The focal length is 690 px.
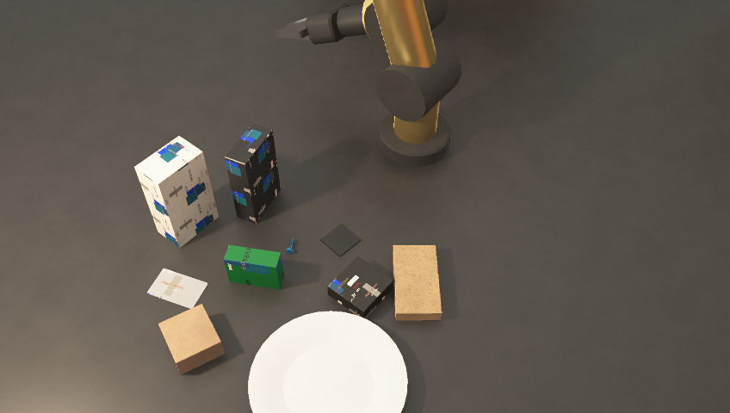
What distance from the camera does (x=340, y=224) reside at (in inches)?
48.85

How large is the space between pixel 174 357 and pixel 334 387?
243 mm

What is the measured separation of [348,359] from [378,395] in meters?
0.076

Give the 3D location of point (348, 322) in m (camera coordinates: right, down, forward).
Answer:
(-0.027, 0.183, 1.095)

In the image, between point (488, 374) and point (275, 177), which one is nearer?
point (488, 374)

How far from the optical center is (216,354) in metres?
1.068

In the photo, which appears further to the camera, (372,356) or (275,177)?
(275,177)

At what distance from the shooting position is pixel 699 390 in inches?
41.13

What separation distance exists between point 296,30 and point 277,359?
26.14 inches

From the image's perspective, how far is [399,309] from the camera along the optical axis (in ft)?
3.629

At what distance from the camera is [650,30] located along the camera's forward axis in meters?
1.624

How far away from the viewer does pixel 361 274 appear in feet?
3.751

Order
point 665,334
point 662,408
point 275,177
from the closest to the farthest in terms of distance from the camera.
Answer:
point 662,408 < point 665,334 < point 275,177

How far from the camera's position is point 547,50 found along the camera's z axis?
1574 mm

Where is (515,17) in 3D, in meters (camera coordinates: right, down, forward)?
(0.359, -0.451, 1.654)

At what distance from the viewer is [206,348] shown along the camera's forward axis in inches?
41.02

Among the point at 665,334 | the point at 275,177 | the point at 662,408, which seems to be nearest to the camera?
the point at 662,408

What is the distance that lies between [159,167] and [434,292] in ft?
1.589

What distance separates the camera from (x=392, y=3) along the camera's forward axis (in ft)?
3.721

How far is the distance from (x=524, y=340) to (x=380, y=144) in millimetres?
476

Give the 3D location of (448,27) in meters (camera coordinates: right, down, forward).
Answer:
(0.197, -0.419, 1.626)

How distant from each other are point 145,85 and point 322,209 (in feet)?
1.712
